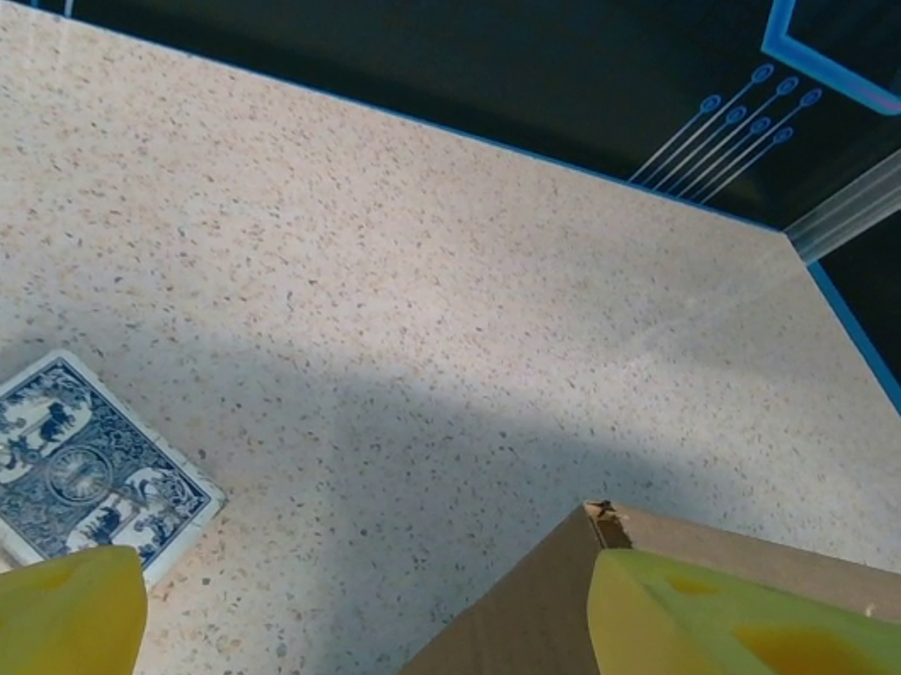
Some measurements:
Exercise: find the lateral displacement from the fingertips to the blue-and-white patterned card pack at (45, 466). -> Maybe 112 mm to the left.
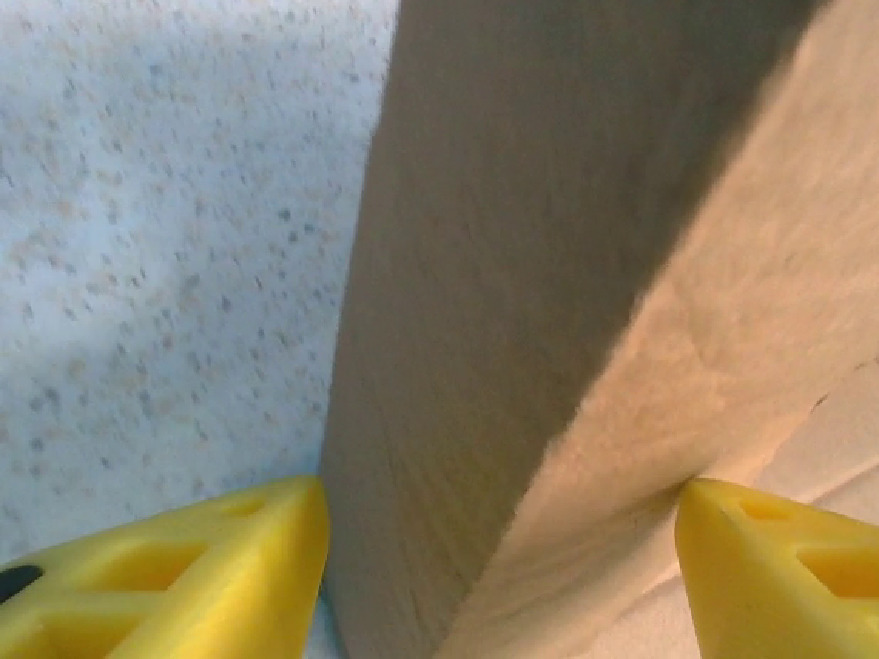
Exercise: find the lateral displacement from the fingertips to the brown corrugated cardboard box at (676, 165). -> Maybe 11 mm to the right.
